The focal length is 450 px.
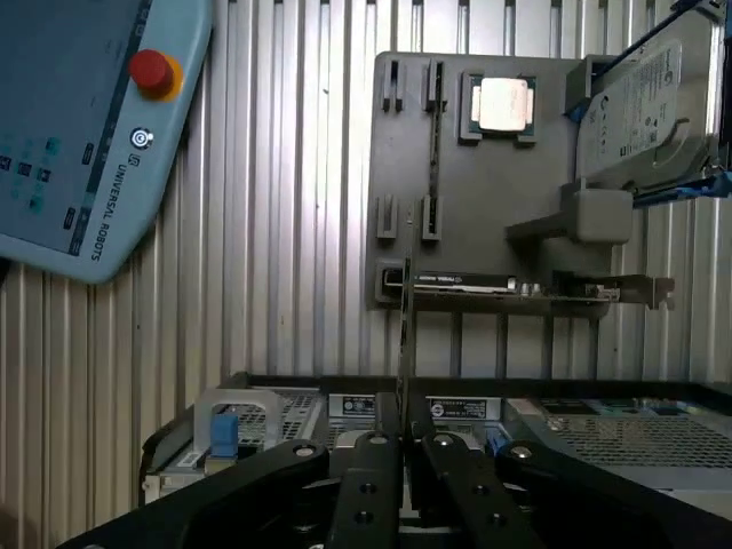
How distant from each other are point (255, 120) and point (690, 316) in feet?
1.356

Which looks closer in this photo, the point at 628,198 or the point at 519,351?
the point at 628,198

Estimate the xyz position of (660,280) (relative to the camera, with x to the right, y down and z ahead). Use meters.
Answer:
(0.173, 0.001, 0.262)

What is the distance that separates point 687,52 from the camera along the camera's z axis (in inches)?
9.84

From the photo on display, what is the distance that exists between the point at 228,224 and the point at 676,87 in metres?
0.335

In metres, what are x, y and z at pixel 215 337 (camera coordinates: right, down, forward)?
(-0.130, 0.051, 0.389)

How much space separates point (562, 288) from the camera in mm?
316

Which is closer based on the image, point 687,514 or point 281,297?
point 687,514

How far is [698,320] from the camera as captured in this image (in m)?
0.386

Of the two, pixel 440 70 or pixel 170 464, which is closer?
pixel 170 464

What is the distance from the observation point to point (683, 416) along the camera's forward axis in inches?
13.06

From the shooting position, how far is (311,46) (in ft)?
1.265

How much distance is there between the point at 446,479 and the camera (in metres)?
0.090

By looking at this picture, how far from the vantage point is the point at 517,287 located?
31.5cm

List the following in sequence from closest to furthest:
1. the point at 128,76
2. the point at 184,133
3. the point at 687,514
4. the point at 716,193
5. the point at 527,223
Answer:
the point at 687,514, the point at 716,193, the point at 527,223, the point at 128,76, the point at 184,133

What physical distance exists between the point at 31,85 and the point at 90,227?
124mm

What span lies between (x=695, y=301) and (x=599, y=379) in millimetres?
107

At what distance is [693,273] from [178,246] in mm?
448

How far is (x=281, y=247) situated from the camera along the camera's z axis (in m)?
0.388

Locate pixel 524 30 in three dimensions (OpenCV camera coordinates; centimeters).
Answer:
(13.7, -21.4, 38.3)

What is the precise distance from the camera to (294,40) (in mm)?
385

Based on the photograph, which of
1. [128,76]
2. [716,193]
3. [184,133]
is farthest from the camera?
[184,133]

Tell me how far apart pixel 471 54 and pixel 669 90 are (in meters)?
0.167
